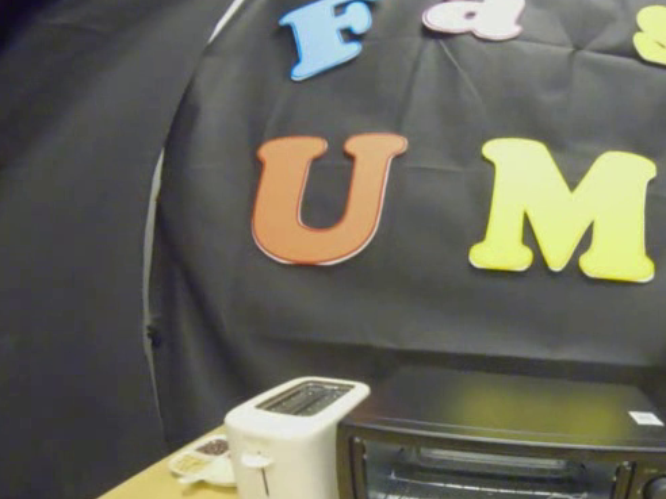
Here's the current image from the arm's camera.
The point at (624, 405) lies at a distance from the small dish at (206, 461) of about 58.6 cm.
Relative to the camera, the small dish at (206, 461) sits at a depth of 58.4 cm.
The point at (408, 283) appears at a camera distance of 78.8 cm.
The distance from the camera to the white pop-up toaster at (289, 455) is 39.8 cm.
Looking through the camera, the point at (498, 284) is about 73.6 cm away.
